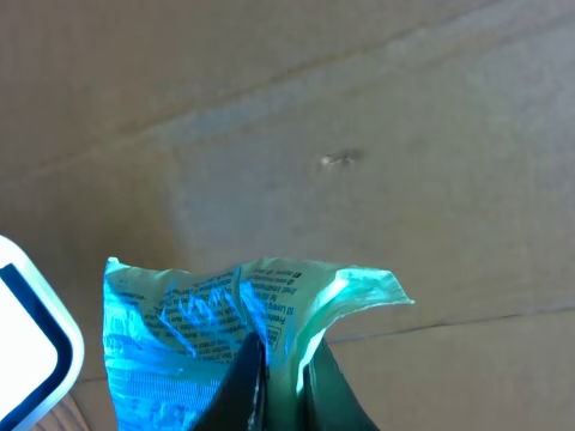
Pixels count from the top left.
Does the surface at (527, 296) appear deeper in the image than the surface at (534, 77)? -> Yes.
Does the surface at (147, 247) appear deeper in the image than the surface at (50, 299)? -> Yes.
How far back from the lens is the surface at (507, 232)? -> 18.4 centimeters.
the depth at the surface at (429, 98)? -> 17.6 centimeters.
What depth does the camera see the surface at (428, 79) at? -> 17.4 centimeters.
Q: distance between the surface at (147, 247) and the surface at (50, 299)? -> 6.8 centimeters.
Please compute the straight-line distance between the surface at (429, 98) and the surface at (534, 77). -> 4.3 centimeters.
